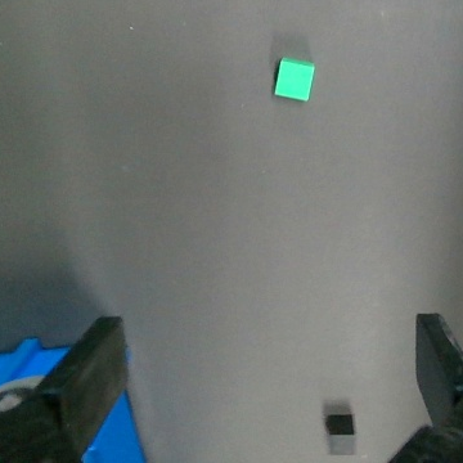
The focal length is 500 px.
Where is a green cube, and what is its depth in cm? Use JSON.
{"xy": [295, 76], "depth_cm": 51.3}
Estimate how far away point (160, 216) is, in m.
0.596
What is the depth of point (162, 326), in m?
0.642
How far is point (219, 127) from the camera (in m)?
0.562
